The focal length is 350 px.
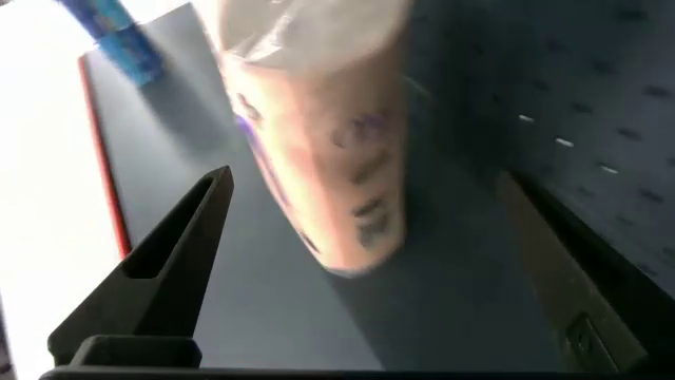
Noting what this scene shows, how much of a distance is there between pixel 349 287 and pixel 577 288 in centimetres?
19.3

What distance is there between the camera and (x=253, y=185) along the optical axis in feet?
1.079

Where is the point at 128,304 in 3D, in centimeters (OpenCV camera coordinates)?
(-4.3, 2.3, 7.0)

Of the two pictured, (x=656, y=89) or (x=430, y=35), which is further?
(x=430, y=35)

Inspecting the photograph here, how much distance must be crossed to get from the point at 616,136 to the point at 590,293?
0.140 metres

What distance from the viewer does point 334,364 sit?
0.763 ft

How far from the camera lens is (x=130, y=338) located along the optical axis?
0.063 meters

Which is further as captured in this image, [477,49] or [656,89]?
[477,49]

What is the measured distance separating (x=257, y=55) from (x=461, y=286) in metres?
0.206

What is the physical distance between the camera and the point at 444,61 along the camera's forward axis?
26.3 centimetres

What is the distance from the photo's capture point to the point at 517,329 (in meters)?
0.226

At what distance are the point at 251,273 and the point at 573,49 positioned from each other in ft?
0.837

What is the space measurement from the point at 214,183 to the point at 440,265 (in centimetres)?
19.5

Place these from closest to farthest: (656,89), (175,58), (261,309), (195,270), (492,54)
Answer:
(195,270) → (656,89) → (492,54) → (261,309) → (175,58)

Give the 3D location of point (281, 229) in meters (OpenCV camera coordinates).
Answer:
(-0.049, 0.034, 0.298)

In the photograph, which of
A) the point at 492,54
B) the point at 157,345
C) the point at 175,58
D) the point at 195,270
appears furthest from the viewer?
the point at 175,58

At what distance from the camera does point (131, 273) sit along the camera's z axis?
7.9 cm

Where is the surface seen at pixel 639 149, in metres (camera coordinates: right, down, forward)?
(0.146, -0.020, 0.169)

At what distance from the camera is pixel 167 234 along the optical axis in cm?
9.0

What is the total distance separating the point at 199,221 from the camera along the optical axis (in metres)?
0.095

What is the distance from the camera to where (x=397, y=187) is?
0.653ft

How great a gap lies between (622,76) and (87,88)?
0.589 m

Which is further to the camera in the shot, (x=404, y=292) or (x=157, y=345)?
(x=404, y=292)
